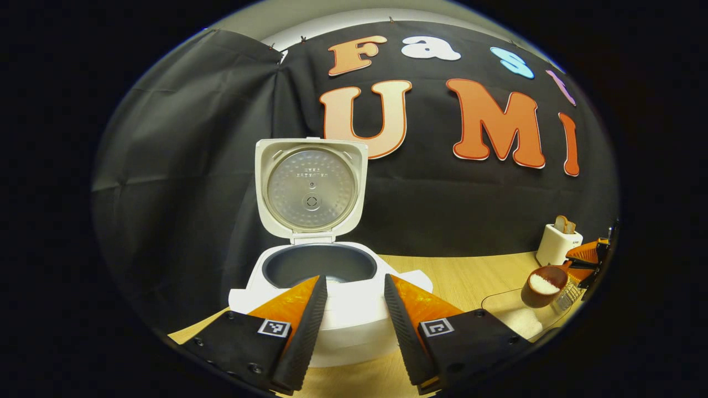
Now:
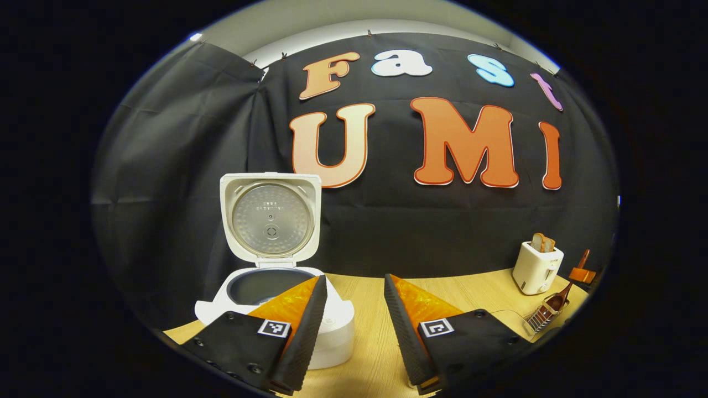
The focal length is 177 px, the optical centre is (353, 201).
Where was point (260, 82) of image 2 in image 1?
[280, 63]
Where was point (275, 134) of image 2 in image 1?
[301, 110]
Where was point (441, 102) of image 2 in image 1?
[474, 84]
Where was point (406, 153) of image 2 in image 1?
[444, 128]
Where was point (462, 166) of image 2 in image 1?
[496, 143]
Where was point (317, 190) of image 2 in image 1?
[363, 156]
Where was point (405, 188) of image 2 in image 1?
[444, 162]
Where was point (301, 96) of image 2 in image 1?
[330, 72]
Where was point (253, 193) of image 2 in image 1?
[293, 158]
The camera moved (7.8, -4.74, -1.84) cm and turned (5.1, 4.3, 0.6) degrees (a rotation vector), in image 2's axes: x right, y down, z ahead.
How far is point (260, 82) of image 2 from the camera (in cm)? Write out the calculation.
In image 1: (280, 63)
Lens distortion: too large to triangulate
Estimated depth ≈ 75.5 cm
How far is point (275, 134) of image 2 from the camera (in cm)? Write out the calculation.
In image 1: (301, 110)
Lens distortion: too large to triangulate
Estimated depth ≈ 73.0 cm
